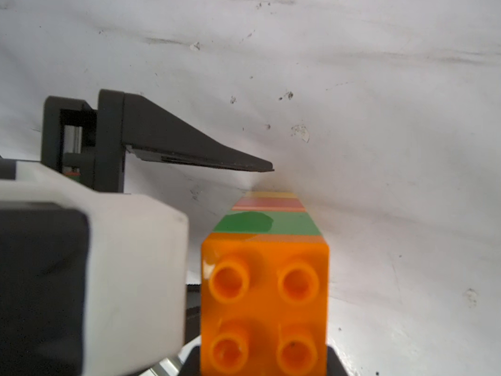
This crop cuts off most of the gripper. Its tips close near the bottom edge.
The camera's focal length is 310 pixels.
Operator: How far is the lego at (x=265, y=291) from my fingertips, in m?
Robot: Roughly 0.034 metres.
